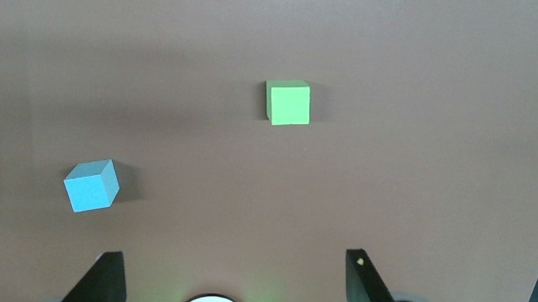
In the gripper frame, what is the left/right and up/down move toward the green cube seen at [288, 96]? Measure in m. 0.056 meters to the right, 0.045 meters up
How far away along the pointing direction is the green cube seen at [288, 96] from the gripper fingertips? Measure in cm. roughly 41.4 centimeters
